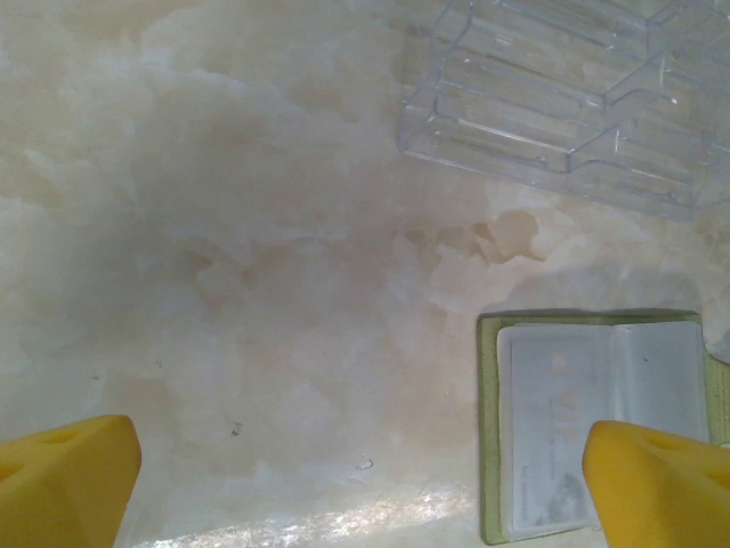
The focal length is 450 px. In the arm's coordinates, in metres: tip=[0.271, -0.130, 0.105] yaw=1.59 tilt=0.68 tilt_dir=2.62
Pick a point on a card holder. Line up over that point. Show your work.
Card holder: pixel (551, 417)
Where the gripper would land: (272, 387)
Offset right in the picture ~ 0.132 m
Offset up in the picture ~ -0.019 m
Picture right, in the arm's axes = (cos(yaw), sin(yaw)) = (cos(1.59), sin(1.59)) = (-0.019, 1.000)
Picture up, in the arm's axes = (-sin(yaw), cos(yaw)) = (-1.000, -0.019)
Move = offset right * picture right + offset up * picture up = 0.132 * (-0.019, 1.000) + (-0.019) * (-1.000, -0.019) = (0.016, 0.132) m
New position = tip + move = (0.271, -0.130) + (0.016, 0.132) = (0.287, 0.002) m
Distance to move = sqrt(0.016**2 + 0.132**2) = 0.133 m
Lined up to begin with (within 0.02 m)? 0.133 >= 0.02, so no
